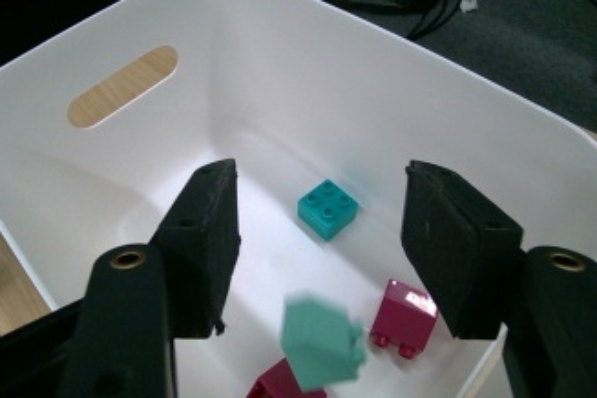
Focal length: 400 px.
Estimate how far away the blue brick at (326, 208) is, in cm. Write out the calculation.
Physical size ≈ 3.4 cm
Edge pixels: (310, 226), (343, 192)
Size in the image = √((343 - 310)² + (226 - 192)²) = 47 px
Depth = focal length · physical size / size in the image = 400 · 3.4 / 47 = 28.9 cm
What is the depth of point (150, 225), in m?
0.308
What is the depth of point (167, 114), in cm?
29.6
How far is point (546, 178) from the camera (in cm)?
17.3
